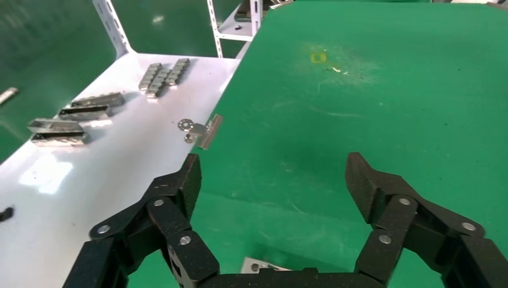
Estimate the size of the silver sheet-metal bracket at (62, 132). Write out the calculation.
Actual size: about 14.9 cm
Endpoints: (33, 132), (85, 132)
Apparent size = 85 - 33 = 52 px
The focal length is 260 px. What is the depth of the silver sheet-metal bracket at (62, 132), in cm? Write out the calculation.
Distance = focal length * actual size / apparent size = 260 * 14.9 / 52 = 74.5 cm
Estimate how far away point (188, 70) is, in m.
0.935
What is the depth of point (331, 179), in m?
0.406
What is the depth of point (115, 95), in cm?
82.8
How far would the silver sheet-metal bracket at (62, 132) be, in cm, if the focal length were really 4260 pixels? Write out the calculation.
Distance = focal length * actual size / apparent size = 4260 * 14.9 / 52 = 1220.7 cm
